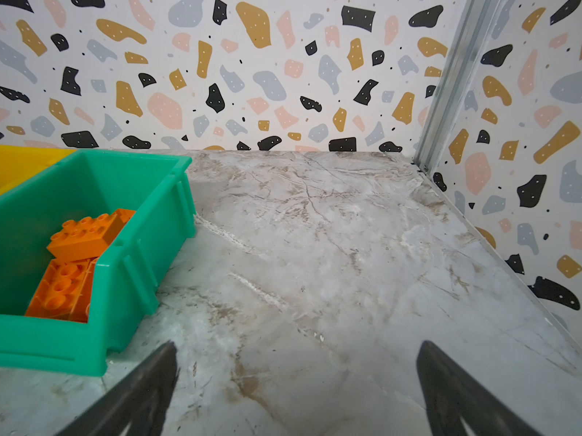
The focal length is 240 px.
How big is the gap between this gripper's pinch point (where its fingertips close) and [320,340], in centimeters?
11.5

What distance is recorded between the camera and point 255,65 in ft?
1.348

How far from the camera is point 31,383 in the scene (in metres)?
0.173

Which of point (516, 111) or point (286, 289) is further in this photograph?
point (516, 111)

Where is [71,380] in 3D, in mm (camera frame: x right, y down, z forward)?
(-153, 106, 175)

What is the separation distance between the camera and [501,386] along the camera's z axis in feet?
0.581

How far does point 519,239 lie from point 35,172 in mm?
587

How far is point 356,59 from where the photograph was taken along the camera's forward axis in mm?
412

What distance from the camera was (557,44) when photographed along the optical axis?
0.281 meters

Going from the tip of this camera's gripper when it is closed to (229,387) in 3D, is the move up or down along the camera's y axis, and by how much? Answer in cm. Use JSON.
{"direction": "down", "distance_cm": 6.1}

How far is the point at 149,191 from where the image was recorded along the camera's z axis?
277 mm

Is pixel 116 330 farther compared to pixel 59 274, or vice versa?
pixel 59 274

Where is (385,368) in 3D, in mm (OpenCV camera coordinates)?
(73, 107, 185)

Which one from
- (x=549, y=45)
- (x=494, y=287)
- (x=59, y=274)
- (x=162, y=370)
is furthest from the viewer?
(x=549, y=45)

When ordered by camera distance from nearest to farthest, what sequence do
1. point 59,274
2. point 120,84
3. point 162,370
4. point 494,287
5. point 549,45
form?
point 162,370, point 59,274, point 494,287, point 549,45, point 120,84

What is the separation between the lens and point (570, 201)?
264 mm

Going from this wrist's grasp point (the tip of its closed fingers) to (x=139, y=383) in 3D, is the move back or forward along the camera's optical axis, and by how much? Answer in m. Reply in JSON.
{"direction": "back", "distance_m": 0.021}

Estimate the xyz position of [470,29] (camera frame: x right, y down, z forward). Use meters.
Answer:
(0.290, -0.283, 0.382)

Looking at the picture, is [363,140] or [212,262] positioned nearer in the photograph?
[212,262]

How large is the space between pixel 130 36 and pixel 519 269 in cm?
64.8

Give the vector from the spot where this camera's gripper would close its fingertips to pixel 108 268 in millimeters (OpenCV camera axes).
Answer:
(-115, -21, 57)

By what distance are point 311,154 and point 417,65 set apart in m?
0.234

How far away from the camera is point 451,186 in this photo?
0.446 m

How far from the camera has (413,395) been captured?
17.2cm

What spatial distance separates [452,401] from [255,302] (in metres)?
0.173

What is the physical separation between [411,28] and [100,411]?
530 millimetres

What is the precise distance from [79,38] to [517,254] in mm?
704
